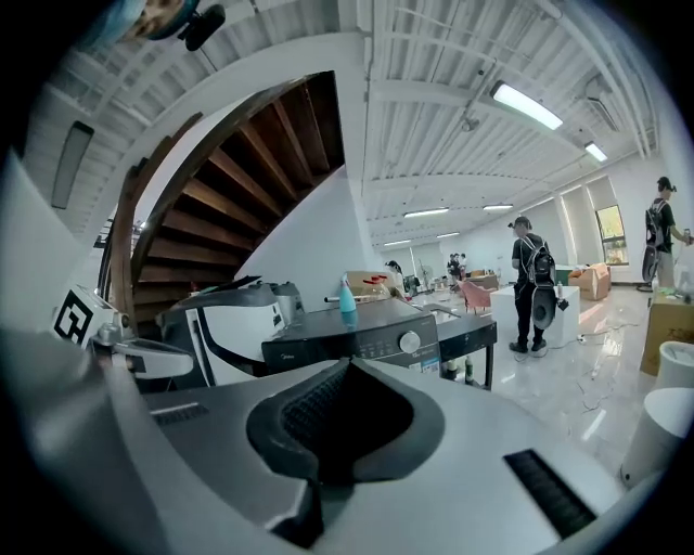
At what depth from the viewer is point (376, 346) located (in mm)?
469

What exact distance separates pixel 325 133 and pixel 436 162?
1.917 m

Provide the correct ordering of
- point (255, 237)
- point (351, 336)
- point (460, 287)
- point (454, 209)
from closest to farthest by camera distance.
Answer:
point (351, 336) → point (255, 237) → point (460, 287) → point (454, 209)

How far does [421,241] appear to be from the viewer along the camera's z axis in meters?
4.974

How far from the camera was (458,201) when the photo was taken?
12.248 ft

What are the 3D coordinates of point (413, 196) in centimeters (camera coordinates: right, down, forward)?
(147.9, -186.6, 336.9)

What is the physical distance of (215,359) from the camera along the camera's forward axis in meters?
0.598

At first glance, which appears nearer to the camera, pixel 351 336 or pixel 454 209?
pixel 351 336

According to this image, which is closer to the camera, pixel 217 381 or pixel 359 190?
pixel 217 381

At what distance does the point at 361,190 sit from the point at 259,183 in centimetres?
164.9

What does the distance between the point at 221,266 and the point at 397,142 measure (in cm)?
269.9

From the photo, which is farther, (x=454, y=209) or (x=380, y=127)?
(x=454, y=209)

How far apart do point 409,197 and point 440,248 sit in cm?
249.8

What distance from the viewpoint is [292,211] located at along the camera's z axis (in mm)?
1910

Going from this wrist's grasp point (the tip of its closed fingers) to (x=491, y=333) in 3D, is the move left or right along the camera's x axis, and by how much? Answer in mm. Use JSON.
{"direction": "right", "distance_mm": 937}

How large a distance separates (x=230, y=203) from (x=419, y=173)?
2938mm

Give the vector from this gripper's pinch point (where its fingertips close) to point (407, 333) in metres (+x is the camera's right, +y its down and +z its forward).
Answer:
(0.182, 0.112, 0.356)

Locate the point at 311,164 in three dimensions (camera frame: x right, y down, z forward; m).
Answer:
(-0.431, -1.332, 1.659)

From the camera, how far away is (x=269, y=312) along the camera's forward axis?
848 mm

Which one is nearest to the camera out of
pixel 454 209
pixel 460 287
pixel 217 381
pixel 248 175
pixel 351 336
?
pixel 351 336

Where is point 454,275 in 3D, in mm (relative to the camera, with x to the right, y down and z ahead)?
(3306, -81, 4594)

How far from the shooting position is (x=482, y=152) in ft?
6.044

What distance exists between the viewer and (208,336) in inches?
23.78

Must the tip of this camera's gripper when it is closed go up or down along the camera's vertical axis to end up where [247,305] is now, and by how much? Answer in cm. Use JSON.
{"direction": "down", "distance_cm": 7.5}

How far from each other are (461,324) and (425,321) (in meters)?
0.781

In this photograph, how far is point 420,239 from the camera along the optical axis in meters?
4.966

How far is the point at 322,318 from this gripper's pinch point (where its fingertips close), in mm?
698
